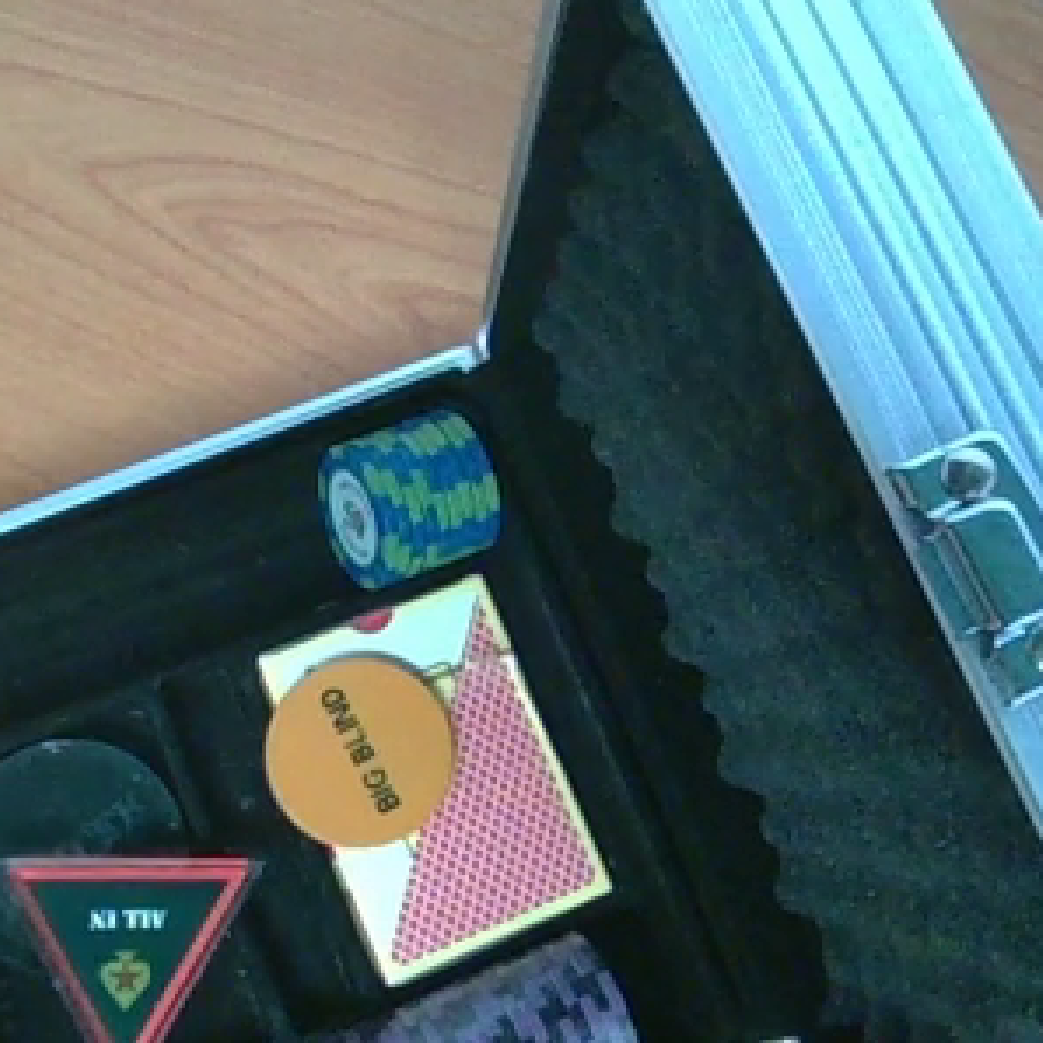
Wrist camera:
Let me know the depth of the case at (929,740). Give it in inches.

8.6 inches

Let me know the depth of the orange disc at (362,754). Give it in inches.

13.9 inches

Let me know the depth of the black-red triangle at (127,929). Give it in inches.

13.7 inches

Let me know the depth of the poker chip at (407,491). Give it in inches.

13.9 inches

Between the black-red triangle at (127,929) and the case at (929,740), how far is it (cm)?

20.5 centimetres

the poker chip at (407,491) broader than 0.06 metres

No

